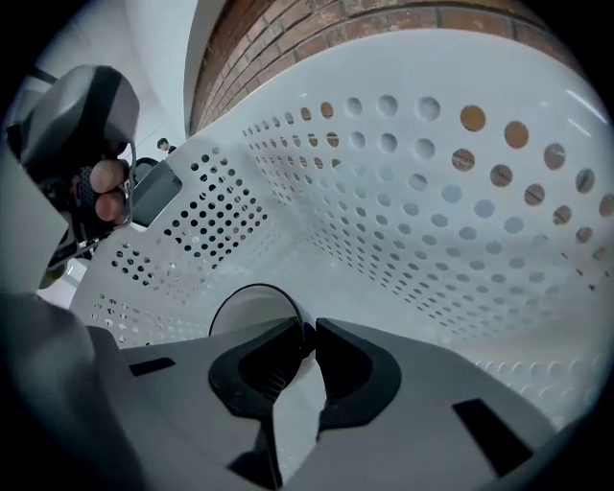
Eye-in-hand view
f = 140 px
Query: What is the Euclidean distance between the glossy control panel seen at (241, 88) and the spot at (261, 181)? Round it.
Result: not visible
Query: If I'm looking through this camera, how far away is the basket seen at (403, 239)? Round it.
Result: about 9 cm
